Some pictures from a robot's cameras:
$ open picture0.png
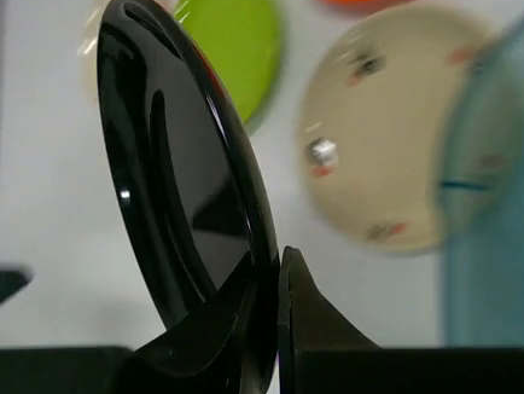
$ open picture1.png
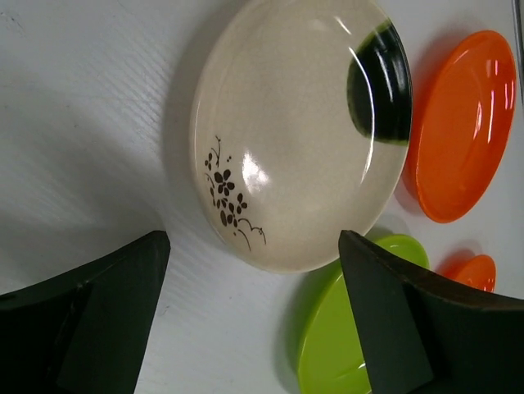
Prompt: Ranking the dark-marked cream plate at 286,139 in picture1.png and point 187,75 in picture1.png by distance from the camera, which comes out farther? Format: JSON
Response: {"result": "dark-marked cream plate at 286,139 in picture1.png"}

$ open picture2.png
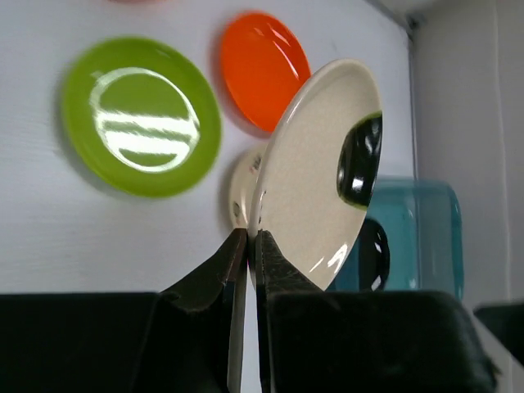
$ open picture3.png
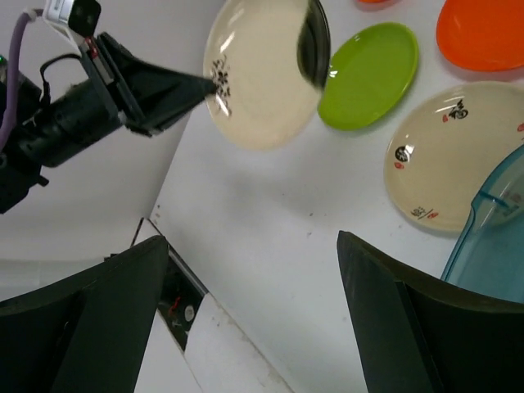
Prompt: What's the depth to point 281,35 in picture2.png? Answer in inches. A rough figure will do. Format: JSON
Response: {"result_in": 16}

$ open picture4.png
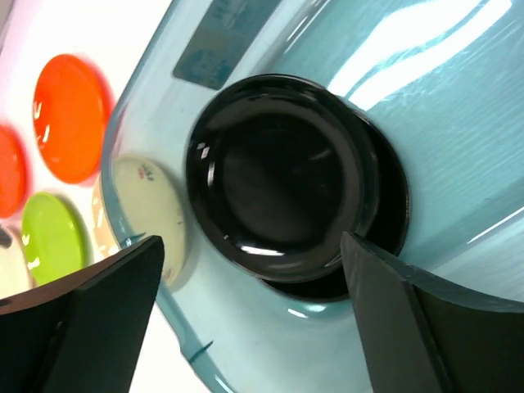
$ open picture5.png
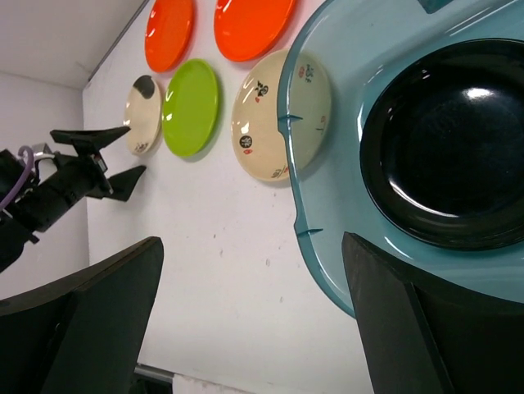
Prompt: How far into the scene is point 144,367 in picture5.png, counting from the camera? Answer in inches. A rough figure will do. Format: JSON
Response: {"result_in": 24}

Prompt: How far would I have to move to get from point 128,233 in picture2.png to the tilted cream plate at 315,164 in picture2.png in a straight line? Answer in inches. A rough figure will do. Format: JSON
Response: {"result_in": 8}

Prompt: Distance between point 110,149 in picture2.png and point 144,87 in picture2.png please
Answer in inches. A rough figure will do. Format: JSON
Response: {"result_in": 3}

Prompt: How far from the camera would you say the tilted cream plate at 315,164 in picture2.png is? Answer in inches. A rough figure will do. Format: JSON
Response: {"result_in": 7}

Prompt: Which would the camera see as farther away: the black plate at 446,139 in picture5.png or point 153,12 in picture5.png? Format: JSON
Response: {"result": "point 153,12 in picture5.png"}

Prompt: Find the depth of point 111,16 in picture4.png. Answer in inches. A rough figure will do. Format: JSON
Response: {"result_in": 14}

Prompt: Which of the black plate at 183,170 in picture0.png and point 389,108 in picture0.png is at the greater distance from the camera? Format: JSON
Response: {"result": "point 389,108 in picture0.png"}

